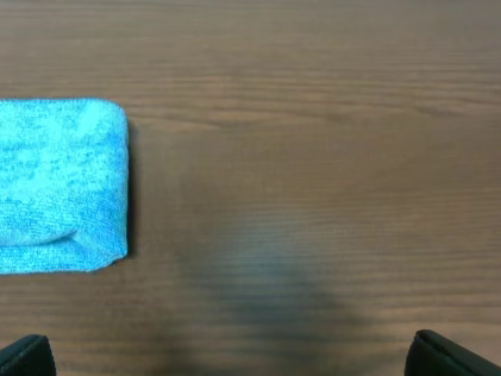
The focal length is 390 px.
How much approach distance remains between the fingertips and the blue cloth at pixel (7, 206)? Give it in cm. 12.1 centimeters
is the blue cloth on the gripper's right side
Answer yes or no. No
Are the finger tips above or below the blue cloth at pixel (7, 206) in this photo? Below
